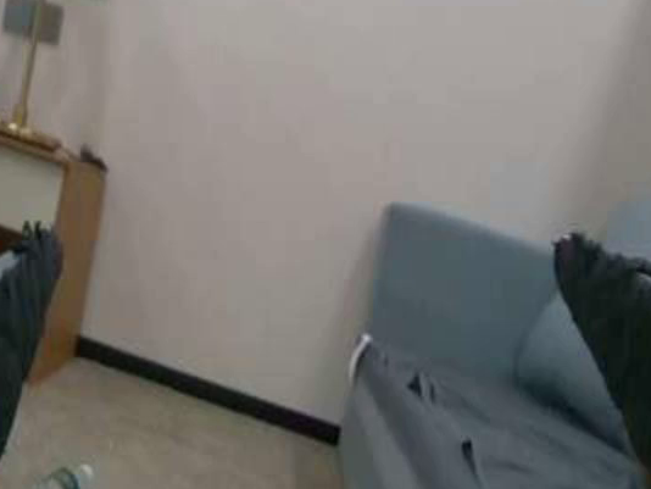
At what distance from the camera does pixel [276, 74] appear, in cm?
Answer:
179.8cm
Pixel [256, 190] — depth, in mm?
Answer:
1796mm
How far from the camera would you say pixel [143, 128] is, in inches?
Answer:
70.0in
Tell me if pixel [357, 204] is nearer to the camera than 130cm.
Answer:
no
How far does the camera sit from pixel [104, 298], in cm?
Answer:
175.6cm
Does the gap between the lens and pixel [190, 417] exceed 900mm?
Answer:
yes
